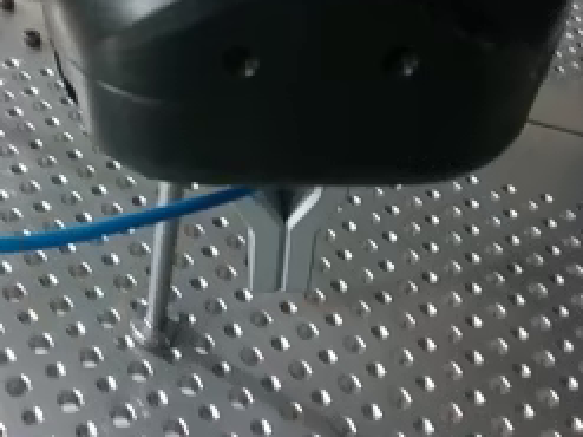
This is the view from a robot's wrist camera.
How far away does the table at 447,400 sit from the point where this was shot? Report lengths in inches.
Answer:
Roughly 11.3 in from the viewpoint.
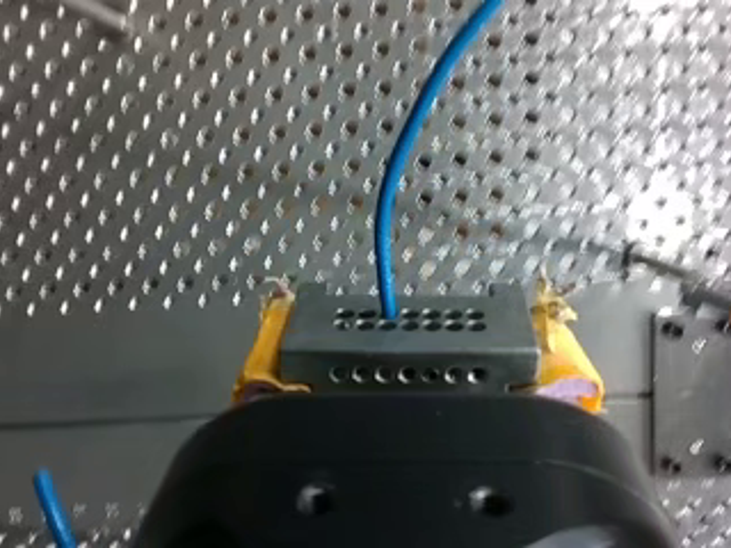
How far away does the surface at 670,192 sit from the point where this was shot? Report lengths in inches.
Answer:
Roughly 14.7 in from the viewpoint.
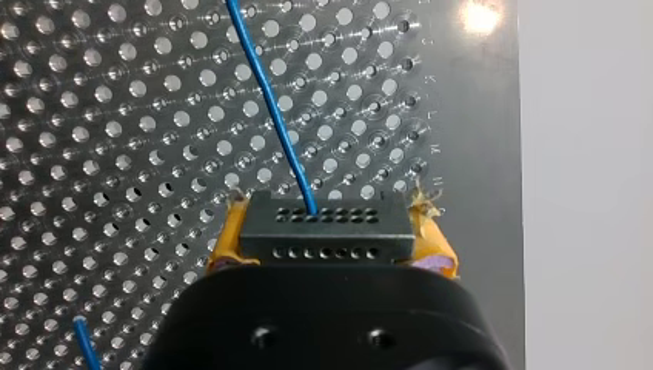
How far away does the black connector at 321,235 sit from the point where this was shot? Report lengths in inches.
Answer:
Roughly 4.5 in from the viewpoint.
